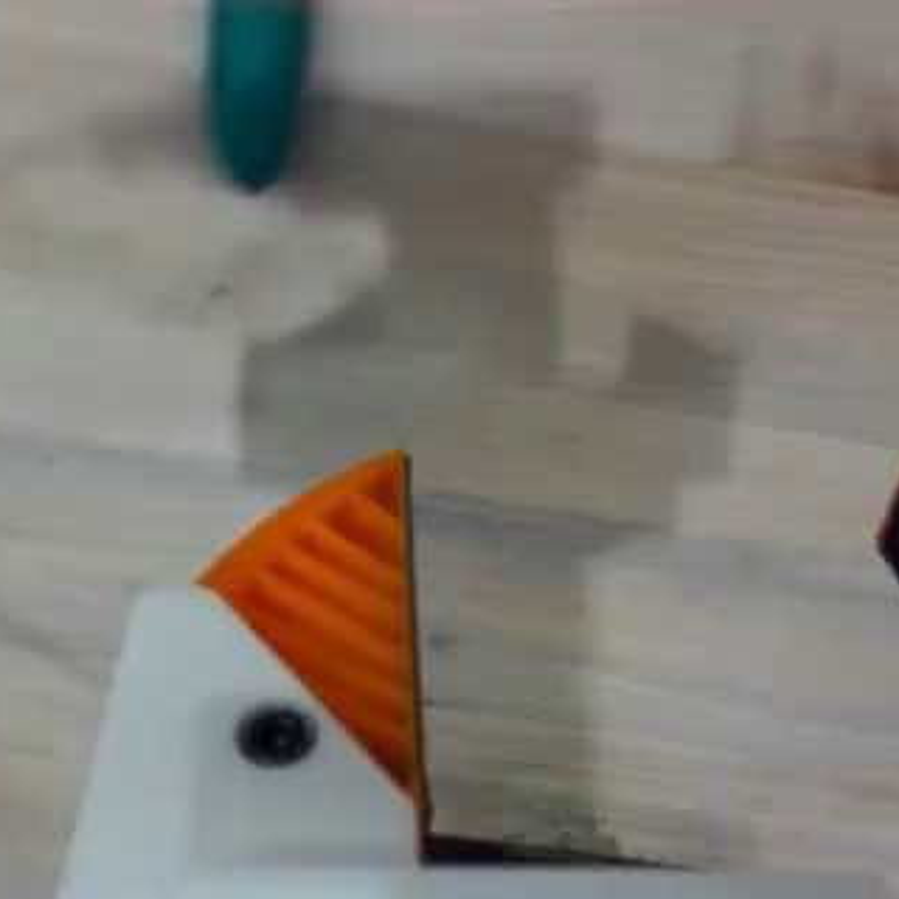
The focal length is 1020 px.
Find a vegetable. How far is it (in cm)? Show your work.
Location: (262, 82)
Opposite edges: (202, 93), (300, 97)
Span in the image = √((300 - 202)² + (97 - 93)²) = 98 px
Actual span ≈ 3.3 cm
Distance = focal length × actual span / span in the image = 1020 × 3.3 / 98 = 34.3 cm
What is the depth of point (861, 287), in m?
0.396
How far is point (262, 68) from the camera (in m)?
0.340
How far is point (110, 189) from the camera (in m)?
0.375
